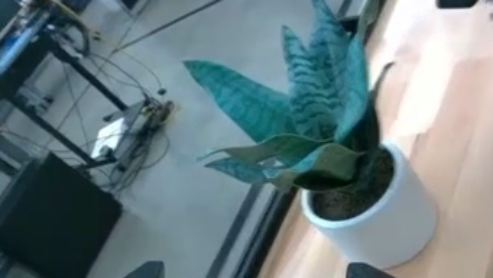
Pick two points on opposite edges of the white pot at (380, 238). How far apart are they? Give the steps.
Actual size ≈ 8.8 cm
Edges: (331, 240), (422, 186)
Size in the image = sqrt((422 - 331)^2 + (240 - 186)^2) = 106 px
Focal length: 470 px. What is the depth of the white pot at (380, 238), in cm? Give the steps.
Distance from the camera = focal length * actual size / size in the image = 470 * 8.8 / 106 = 39.0 cm
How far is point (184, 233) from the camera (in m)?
2.209
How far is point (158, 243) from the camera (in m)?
2.306
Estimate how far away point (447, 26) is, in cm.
55.4
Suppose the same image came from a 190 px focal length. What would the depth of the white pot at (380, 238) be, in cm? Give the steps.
Distance from the camera = focal length * actual size / size in the image = 190 * 8.8 / 106 = 15.8 cm
